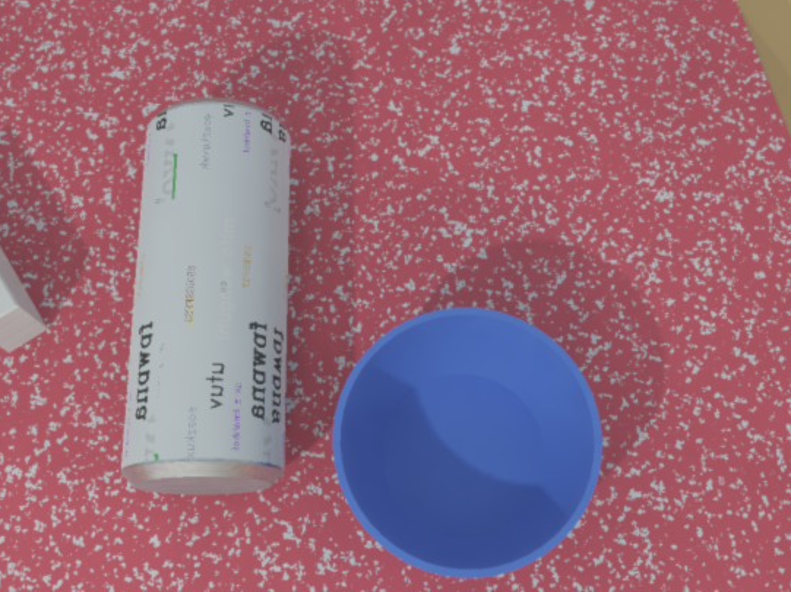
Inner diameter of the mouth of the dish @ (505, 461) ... 3.3 inches
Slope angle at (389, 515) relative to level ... 60 deg
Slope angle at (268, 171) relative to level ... 55 deg
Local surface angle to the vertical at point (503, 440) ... 90 deg
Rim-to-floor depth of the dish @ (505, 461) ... 1.4 inches
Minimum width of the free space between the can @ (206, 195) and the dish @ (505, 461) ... 0.7 inches
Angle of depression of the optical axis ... 72 deg
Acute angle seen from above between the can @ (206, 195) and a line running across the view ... 89 deg
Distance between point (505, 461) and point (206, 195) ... 5.5 inches
